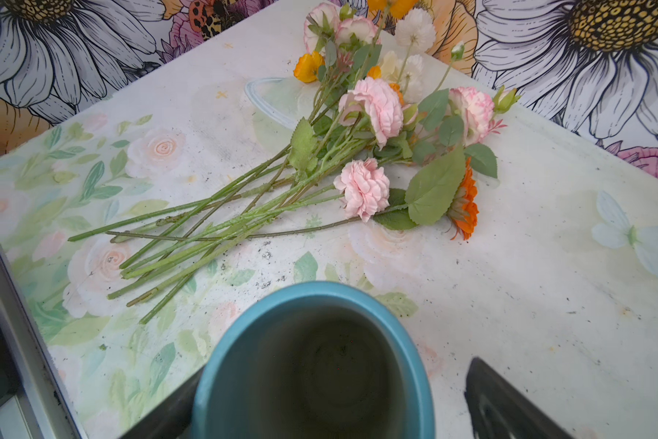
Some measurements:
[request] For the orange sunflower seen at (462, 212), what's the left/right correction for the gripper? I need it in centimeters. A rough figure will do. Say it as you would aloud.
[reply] fourteen centimetres to the right
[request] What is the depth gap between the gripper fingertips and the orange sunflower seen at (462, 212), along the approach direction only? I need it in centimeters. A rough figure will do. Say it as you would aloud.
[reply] twenty-one centimetres
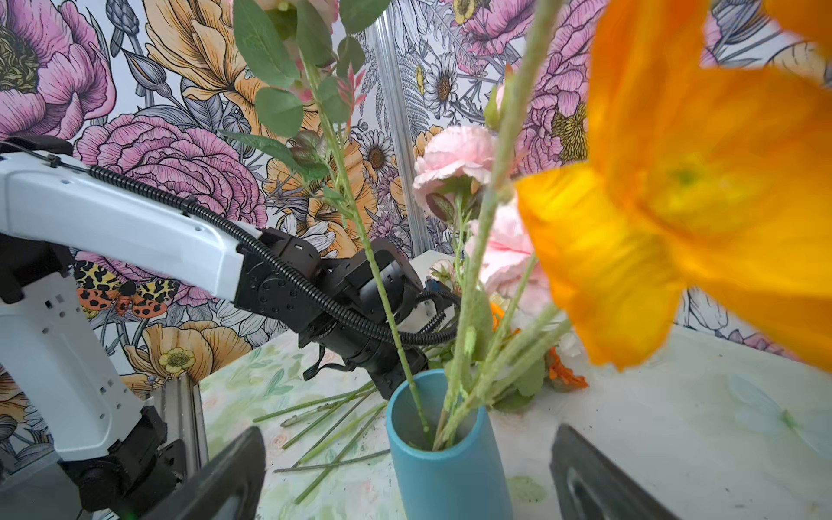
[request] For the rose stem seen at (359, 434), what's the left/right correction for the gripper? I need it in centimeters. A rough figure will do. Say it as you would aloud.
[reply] seven centimetres to the left
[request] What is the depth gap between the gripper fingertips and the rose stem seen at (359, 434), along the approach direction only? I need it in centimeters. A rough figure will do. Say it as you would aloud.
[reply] twenty-four centimetres
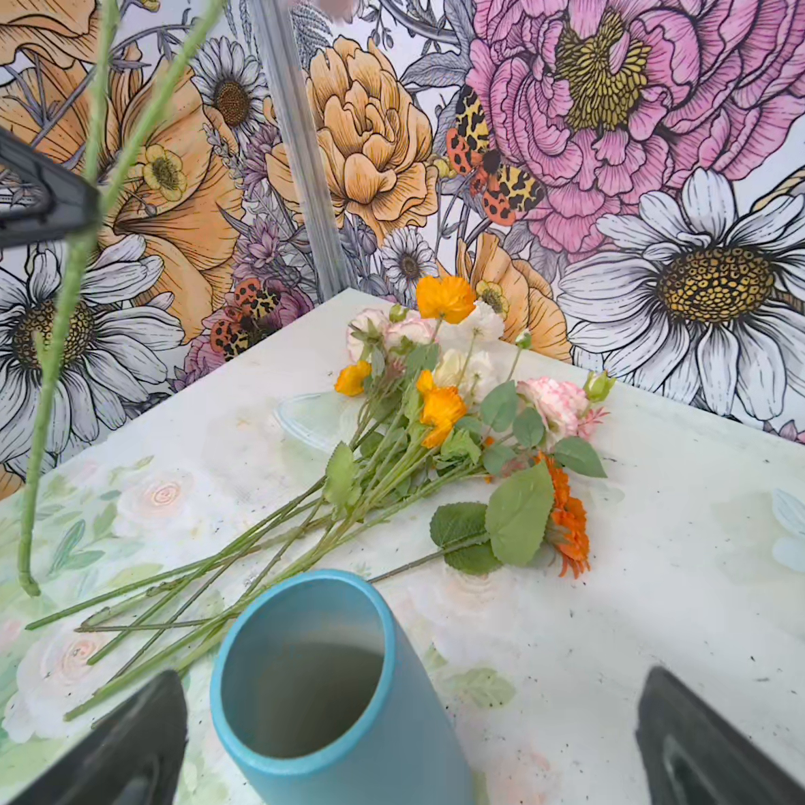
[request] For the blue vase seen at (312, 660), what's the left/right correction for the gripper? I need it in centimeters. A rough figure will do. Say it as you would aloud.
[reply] five centimetres to the left
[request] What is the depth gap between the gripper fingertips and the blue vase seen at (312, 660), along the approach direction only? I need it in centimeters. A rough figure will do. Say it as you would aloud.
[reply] nine centimetres
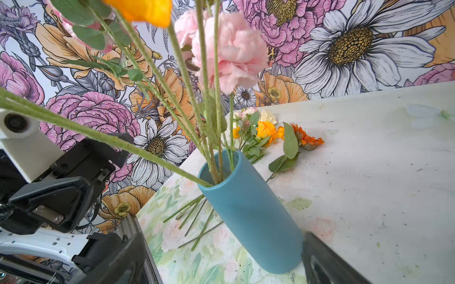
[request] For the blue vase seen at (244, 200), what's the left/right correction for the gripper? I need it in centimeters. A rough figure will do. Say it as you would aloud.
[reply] three centimetres to the right
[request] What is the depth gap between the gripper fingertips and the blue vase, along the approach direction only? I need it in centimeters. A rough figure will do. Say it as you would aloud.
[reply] eight centimetres
